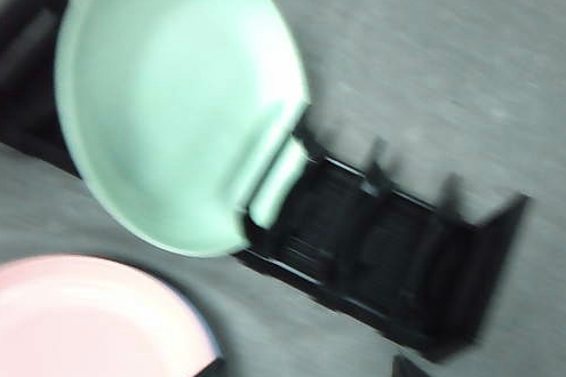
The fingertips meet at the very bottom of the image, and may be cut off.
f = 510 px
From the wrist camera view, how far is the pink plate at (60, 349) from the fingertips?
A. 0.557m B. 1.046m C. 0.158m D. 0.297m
D. 0.297m
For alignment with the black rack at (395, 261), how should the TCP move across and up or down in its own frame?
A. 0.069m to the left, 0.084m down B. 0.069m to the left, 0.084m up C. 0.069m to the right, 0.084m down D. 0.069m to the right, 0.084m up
C. 0.069m to the right, 0.084m down
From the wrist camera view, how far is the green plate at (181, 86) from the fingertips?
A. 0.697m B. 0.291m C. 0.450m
B. 0.291m
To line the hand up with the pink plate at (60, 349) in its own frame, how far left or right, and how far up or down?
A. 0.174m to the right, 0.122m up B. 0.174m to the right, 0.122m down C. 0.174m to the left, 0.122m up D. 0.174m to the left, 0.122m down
D. 0.174m to the left, 0.122m down
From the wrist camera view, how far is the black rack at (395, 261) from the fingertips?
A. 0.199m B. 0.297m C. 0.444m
B. 0.297m
